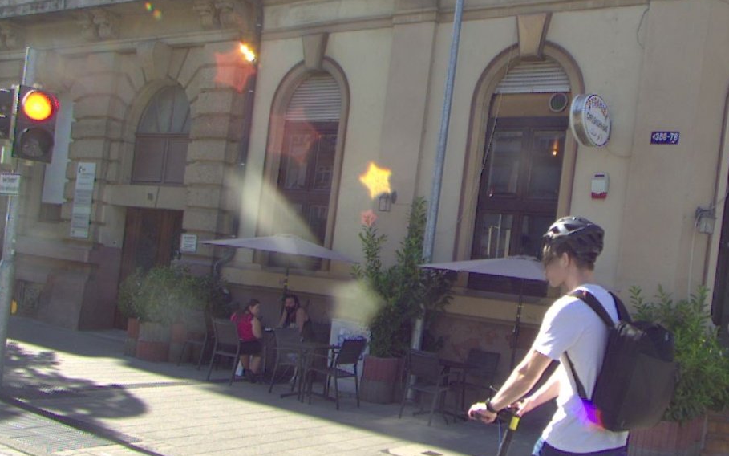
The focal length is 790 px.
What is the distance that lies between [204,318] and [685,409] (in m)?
10.3

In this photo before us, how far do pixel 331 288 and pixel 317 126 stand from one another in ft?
9.13

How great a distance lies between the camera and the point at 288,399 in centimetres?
1049

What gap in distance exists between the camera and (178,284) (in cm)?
1321

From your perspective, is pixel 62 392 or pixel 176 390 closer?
pixel 62 392

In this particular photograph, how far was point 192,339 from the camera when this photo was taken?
1325cm

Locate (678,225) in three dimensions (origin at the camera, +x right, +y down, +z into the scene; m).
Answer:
(3.87, -0.04, 9.46)

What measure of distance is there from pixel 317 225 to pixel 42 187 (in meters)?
7.11

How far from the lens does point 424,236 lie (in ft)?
39.1

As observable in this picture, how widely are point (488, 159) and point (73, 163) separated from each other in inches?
392

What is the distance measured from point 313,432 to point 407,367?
303cm

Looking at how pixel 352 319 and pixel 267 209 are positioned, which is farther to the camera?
pixel 267 209

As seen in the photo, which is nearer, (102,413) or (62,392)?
(102,413)

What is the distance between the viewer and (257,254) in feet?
46.0

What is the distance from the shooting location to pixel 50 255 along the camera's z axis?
17.6 metres

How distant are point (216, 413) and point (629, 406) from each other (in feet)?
22.2

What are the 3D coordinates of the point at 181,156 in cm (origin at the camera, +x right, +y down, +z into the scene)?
(-348, -128, 1599)

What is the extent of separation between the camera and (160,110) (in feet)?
54.8

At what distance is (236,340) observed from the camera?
11152 millimetres

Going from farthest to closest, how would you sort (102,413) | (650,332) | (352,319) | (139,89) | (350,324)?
(139,89)
(352,319)
(350,324)
(102,413)
(650,332)

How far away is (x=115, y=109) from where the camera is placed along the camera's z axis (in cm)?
1687

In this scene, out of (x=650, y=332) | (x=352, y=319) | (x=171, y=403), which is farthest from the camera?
(x=352, y=319)

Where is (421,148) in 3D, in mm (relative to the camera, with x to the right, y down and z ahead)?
(885, -1145, 12109)
